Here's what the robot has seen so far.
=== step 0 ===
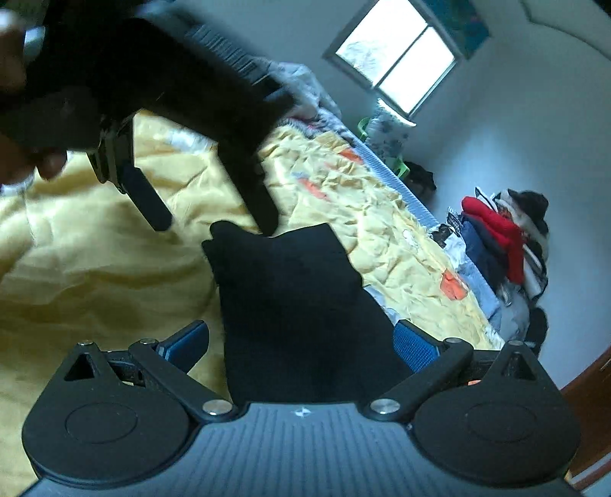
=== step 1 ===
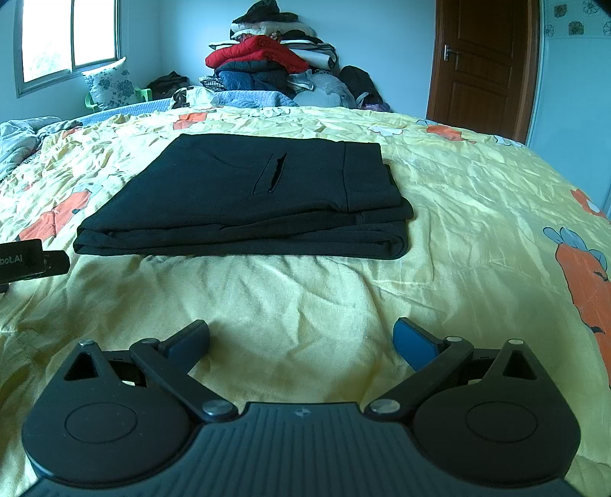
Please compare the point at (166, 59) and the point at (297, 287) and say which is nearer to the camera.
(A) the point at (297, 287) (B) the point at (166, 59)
A
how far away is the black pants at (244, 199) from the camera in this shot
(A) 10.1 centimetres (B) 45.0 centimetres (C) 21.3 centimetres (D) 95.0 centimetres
C
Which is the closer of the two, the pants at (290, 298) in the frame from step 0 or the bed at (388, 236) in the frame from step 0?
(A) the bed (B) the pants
B
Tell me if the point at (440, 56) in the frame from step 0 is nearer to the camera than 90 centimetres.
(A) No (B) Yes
A
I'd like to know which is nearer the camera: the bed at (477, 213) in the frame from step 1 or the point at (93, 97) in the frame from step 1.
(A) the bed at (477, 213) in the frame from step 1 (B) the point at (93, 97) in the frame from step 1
A
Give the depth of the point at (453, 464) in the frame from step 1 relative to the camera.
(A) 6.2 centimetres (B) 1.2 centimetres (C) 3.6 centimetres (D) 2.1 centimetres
C
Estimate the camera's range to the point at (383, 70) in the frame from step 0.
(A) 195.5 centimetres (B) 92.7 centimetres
A
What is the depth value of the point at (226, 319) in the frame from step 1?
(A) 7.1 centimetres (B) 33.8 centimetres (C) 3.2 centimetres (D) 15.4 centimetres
D
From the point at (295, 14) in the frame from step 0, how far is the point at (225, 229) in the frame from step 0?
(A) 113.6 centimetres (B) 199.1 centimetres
B
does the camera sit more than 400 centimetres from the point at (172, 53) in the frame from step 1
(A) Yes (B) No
B
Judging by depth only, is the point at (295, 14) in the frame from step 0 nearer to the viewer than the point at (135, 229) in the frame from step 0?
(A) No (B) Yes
A
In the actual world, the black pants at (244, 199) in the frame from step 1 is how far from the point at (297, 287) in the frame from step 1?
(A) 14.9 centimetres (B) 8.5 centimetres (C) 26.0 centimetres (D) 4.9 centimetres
B
